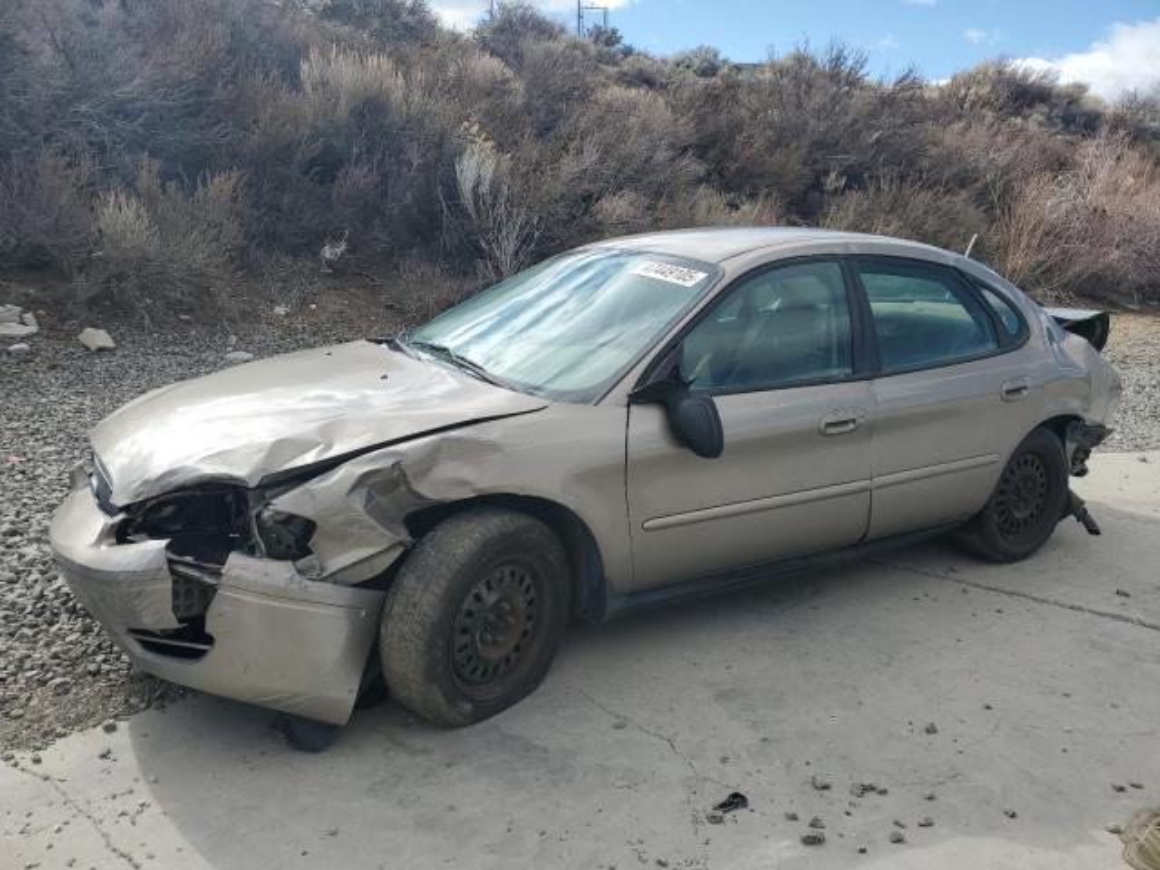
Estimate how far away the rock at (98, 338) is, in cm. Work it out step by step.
Edges: (78, 341), (114, 341)
Physical size ≈ 27.3 cm
Size in pixels = 114 - 78 = 36 px
Focal length ≈ 1100 px
Distance from the camera = focal length * physical size / size in pixels = 1100 * 27.3 / 36 = 834.2 cm
